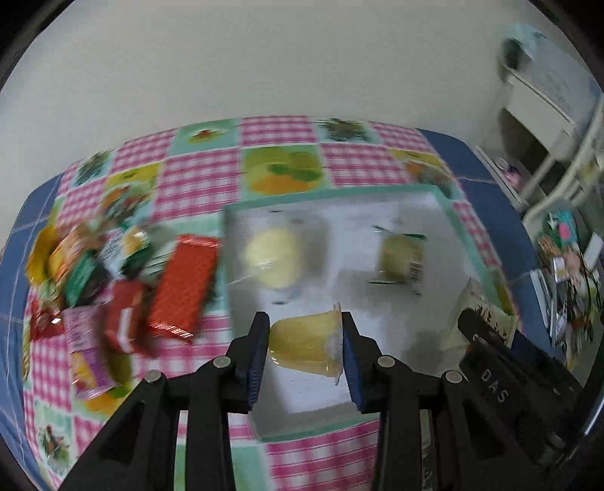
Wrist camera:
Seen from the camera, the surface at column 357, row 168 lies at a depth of 0.315 metres.
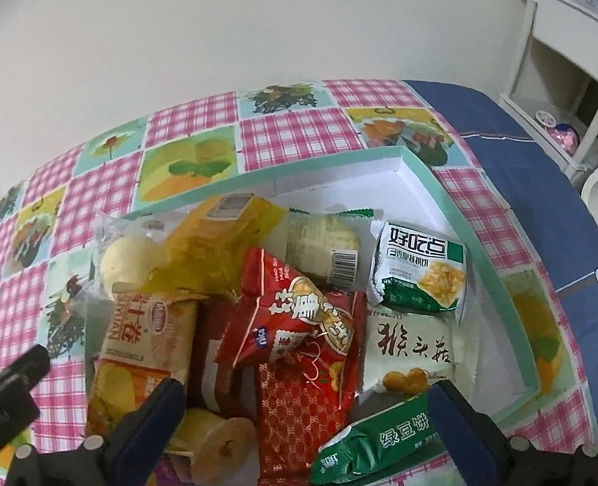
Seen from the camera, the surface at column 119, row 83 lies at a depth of 0.311 metres.
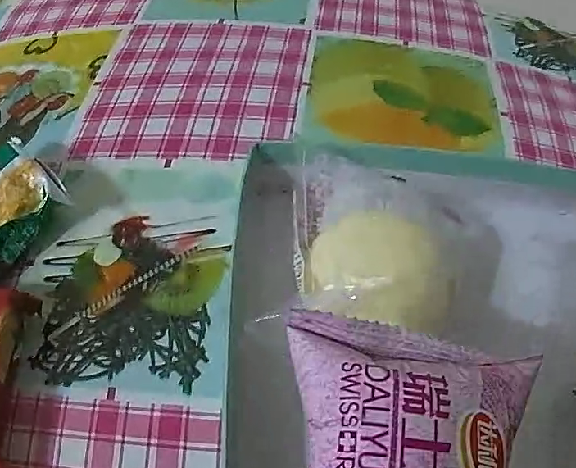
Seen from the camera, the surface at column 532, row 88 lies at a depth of 0.302 metres.
